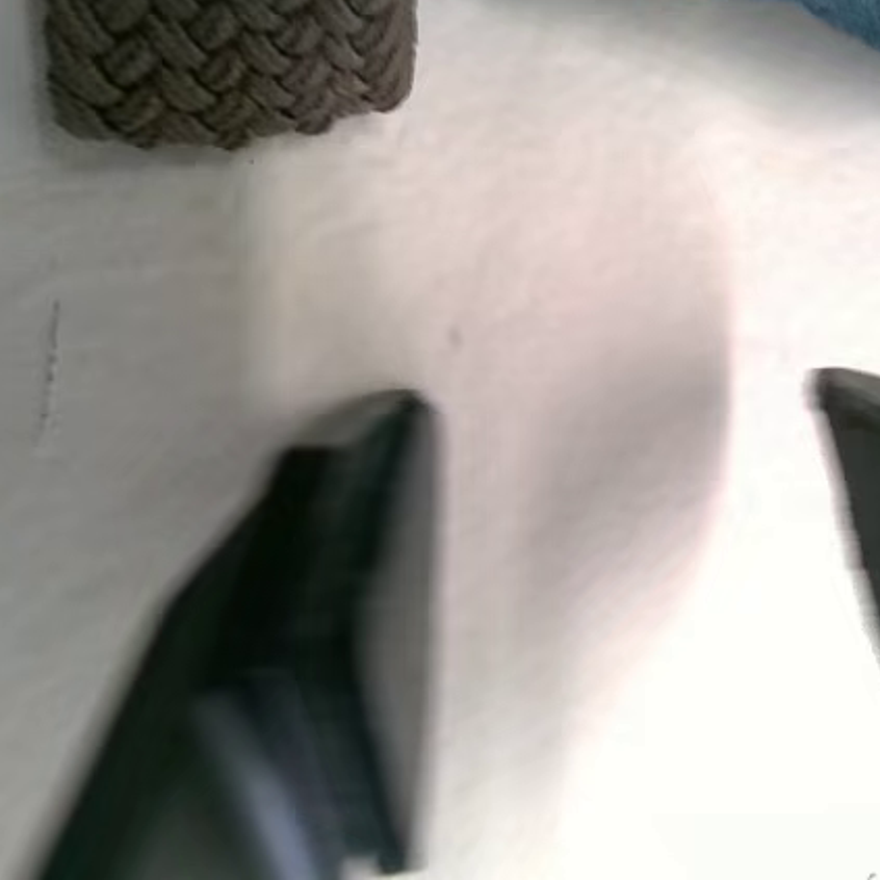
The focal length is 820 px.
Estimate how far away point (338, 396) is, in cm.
9.9
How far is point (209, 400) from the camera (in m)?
0.09
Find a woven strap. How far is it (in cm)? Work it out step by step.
Pixel: (225, 15)
Edges: (46, 14), (412, 14)
Span in the image = 412 - 46 = 366 px
Physical span ≈ 3.9 cm
Distance = focal length * physical span / span in the image = 820 * 3.9 / 366 = 8.7 cm
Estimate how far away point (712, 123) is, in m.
0.12
